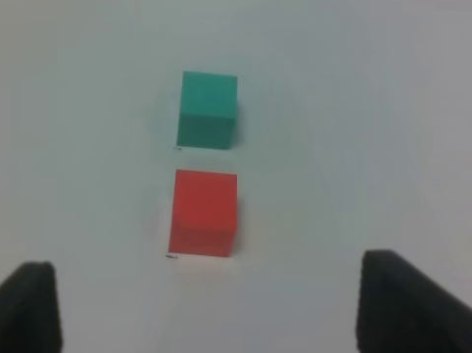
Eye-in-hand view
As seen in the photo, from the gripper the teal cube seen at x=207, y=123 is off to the right.
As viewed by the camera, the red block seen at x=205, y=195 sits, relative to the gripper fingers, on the right.
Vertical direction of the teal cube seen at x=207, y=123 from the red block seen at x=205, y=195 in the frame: up
